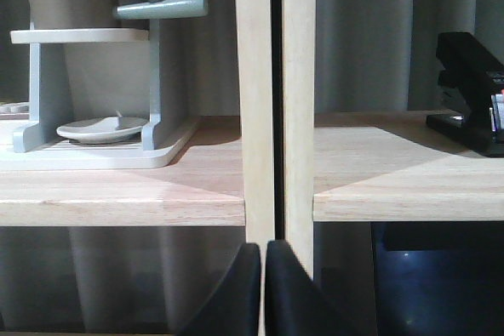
What's the spacing between the jaw tips and the black stapler?
Options: 0.140 meters | 0.288 meters
-> 0.288 meters
